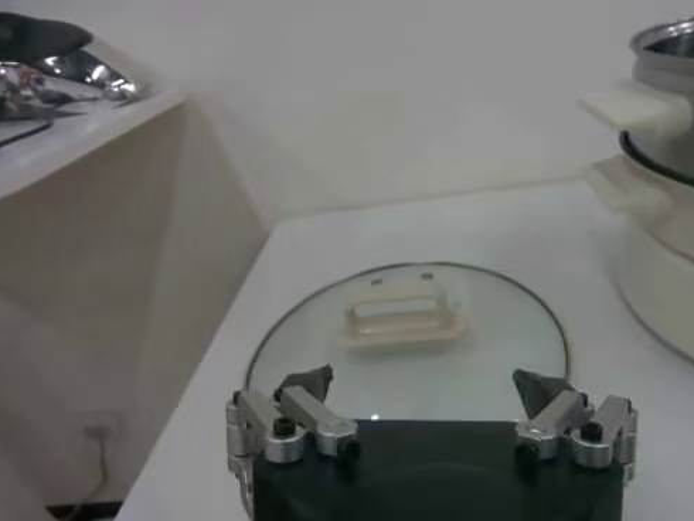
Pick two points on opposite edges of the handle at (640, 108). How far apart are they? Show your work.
Real span ≈ 7.6 cm
Edges: (581, 97), (691, 118)
Span in pixels = √((691 - 581)² + (118 - 97)²) = 112 px
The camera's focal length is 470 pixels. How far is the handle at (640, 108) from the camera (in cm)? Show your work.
Distance from the camera = focal length · real span / span in pixels = 470 · 7.6 / 112 = 31.9 cm
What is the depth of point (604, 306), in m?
0.430
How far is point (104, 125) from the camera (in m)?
0.466
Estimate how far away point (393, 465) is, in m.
0.140
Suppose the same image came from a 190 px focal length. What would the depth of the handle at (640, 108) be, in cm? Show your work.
Distance from the camera = focal length · real span / span in pixels = 190 · 7.6 / 112 = 12.9 cm
